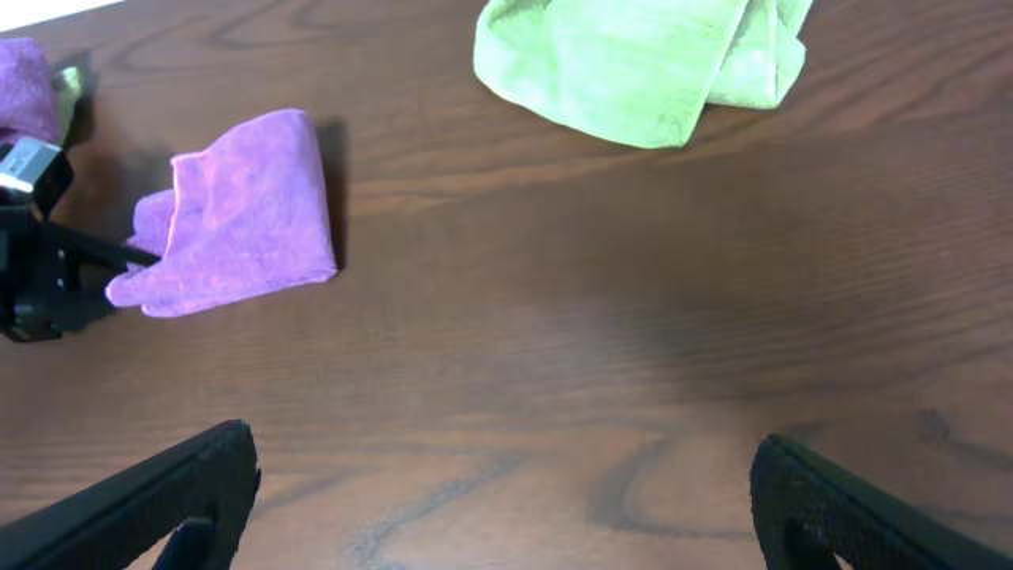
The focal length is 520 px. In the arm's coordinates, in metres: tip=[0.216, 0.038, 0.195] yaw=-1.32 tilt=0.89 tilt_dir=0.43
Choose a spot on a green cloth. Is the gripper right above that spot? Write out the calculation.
Green cloth: pixel (618, 65)
Spot straight below the gripper: (585, 506)
Error right in the picture ≈ 0.044 m
Error up in the picture ≈ 0.283 m
Picture right, in the arm's axes = (cos(yaw), sin(yaw)) = (cos(-1.32), sin(-1.32)) = (0.248, -0.969)
Picture up, in the arm's axes = (-sin(yaw), cos(yaw)) = (0.969, 0.248)
Move = error right * picture right + error up * picture up = 0.044 * (0.248, -0.969) + 0.283 * (0.969, 0.248) = (0.285, 0.028) m
Goal = tip + move = (0.216, 0.038) + (0.285, 0.028) = (0.501, 0.066) m
Length of the move = sqrt(0.285^2 + 0.028^2) = 0.286 m
Lined up (within 0.02 m)? 0.286 >= 0.02, so no
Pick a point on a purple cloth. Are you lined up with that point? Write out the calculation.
Purple cloth: pixel (233, 228)
Spot straight below the gripper: (585, 506)
Error right in the picture ≈ -0.230 m
Error up in the picture ≈ 0.178 m
Picture right, in the arm's axes = (cos(yaw), sin(yaw)) = (cos(-1.32), sin(-1.32)) = (0.248, -0.969)
Picture up, in the arm's axes = (-sin(yaw), cos(yaw)) = (0.969, 0.248)
Move = error right * picture right + error up * picture up = -0.230 * (0.248, -0.969) + 0.178 * (0.969, 0.248) = (0.115, 0.267) m
Goal = tip + move = (0.216, 0.038) + (0.115, 0.267) = (0.331, 0.305) m
Length of the move = sqrt(0.115^2 + 0.267^2) = 0.291 m
Lined up (within 0.02 m)? 0.291 >= 0.02, so no
